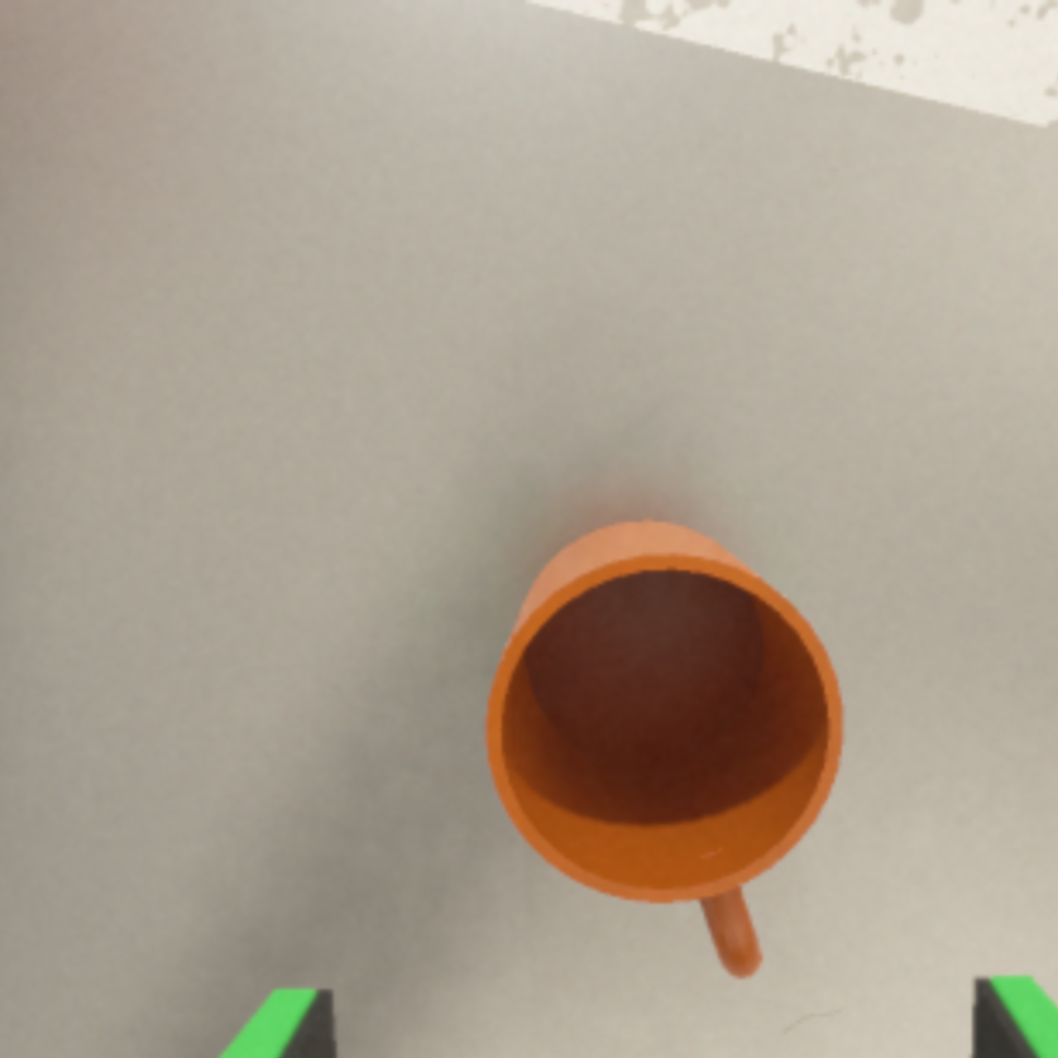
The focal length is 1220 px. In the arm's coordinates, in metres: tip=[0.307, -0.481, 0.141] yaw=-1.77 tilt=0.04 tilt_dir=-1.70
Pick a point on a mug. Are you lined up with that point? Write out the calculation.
Mug: pixel (664, 723)
Where the gripper would land: (618, 698)
Offset right in the image ~ 0.013 m
Offset up in the image ~ -0.008 m
Image right, in the arm's axes = (cos(yaw), sin(yaw)) = (cos(-1.77), sin(-1.77)) = (-0.198, -0.980)
Image up, in the arm's axes = (-sin(yaw), cos(yaw)) = (0.980, -0.198)
Move = offset right * image right + offset up * image up = 0.013 * (-0.198, -0.980) + (-0.008) * (0.980, -0.198) = (-0.010, -0.011) m
Goal = tip + move = (0.307, -0.481) + (-0.010, -0.011) = (0.297, -0.492) m
Distance to move = sqrt((-0.010)**2 + (-0.011)**2) = 0.015 m
Lined up (within 0.02 m)? 0.015 < 0.02, so yes
